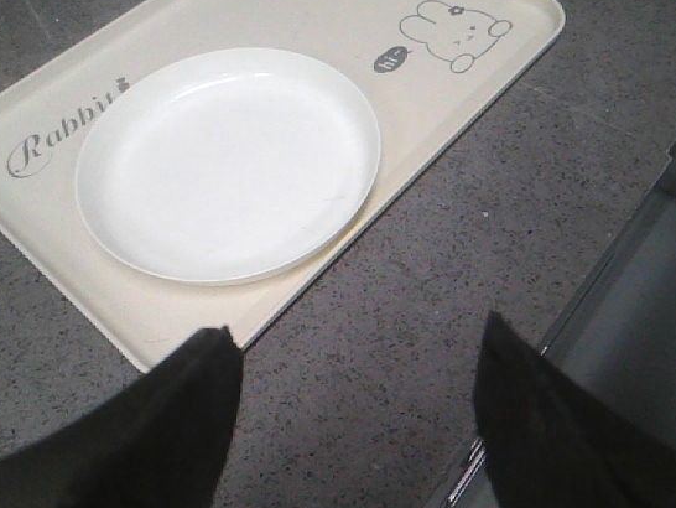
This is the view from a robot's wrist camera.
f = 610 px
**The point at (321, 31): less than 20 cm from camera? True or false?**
False.

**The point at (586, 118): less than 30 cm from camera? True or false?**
False.

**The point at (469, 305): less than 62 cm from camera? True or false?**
True.

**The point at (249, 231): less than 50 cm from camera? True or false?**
True.

